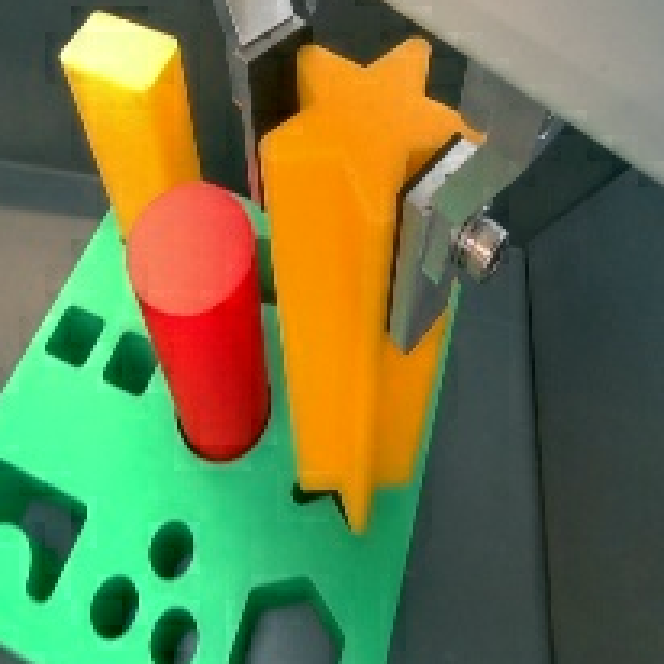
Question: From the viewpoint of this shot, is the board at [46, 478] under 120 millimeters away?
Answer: nope

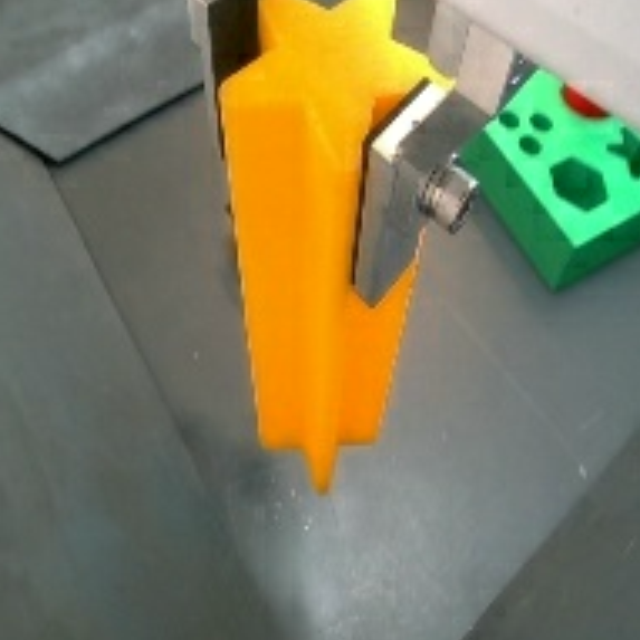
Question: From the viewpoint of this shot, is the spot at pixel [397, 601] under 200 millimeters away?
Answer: nope

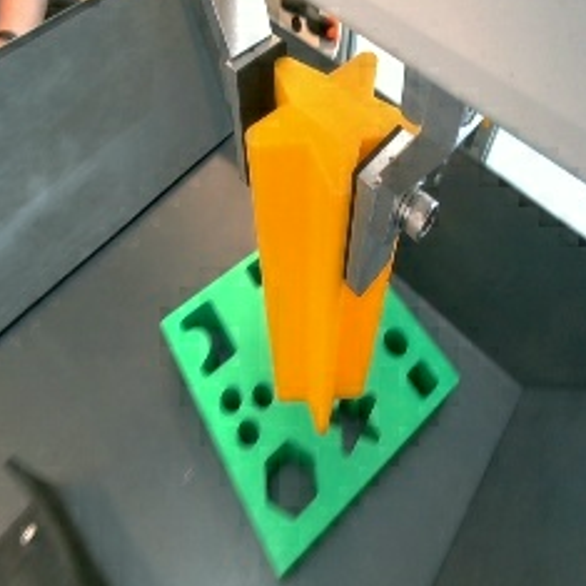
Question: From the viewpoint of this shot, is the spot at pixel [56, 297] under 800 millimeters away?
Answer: yep

